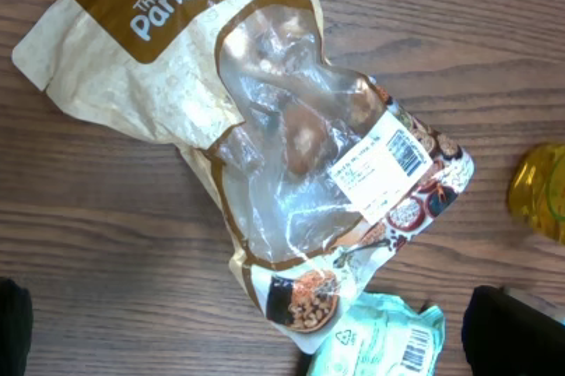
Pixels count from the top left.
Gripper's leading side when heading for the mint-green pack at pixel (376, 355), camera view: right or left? Right.
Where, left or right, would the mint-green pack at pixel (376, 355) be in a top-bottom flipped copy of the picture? Right.
